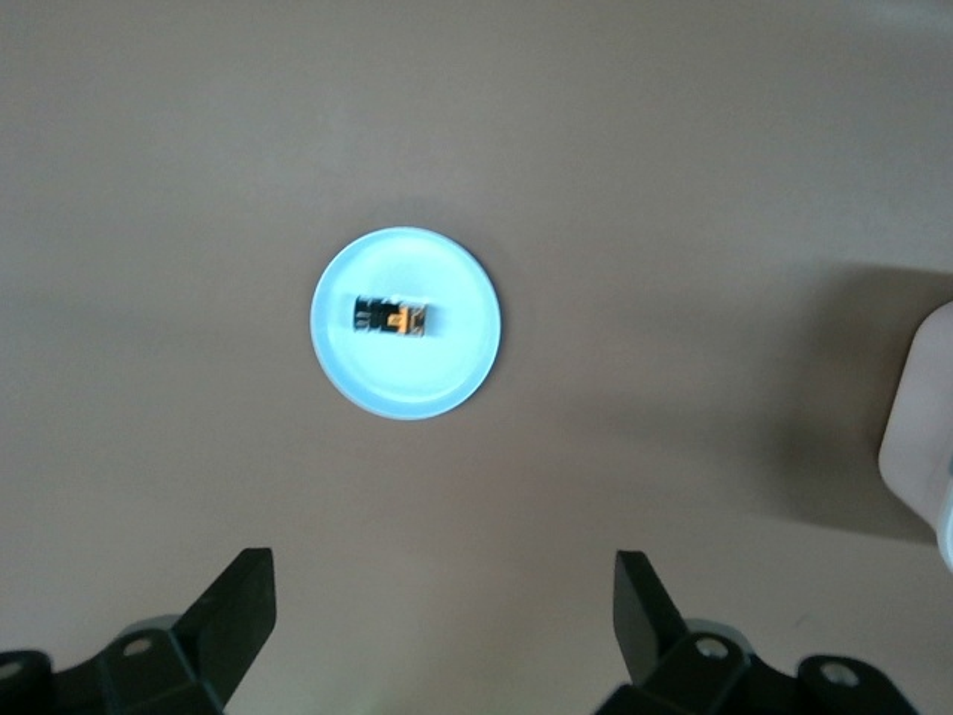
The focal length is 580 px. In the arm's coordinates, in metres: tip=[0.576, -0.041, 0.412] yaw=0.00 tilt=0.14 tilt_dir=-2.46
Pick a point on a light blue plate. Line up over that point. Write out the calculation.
Light blue plate: pixel (398, 376)
Going straight down, the gripper lands at: (514, 354)
Error right in the image ≈ -0.117 m
Error up in the image ≈ -0.020 m
Image right, in the arm's axes = (cos(yaw), sin(yaw)) = (cos(0.00), sin(0.00)) = (1.000, 0.000)
Image up, in the arm's axes = (-sin(yaw), cos(yaw)) = (0.000, 1.000)
Move = error right × image right + error up × image up = -0.117 × (1.000, 0.000) + (-0.020) × (0.000, 1.000) = (-0.117, -0.020) m
Goal = tip + move = (0.576, -0.041) + (-0.117, -0.020) = (0.459, -0.061) m
Distance to move = √((-0.117)² + (-0.020)²) = 0.119 m
Lined up to begin with (within 0.02 m)? 0.119 ≥ 0.02, so no
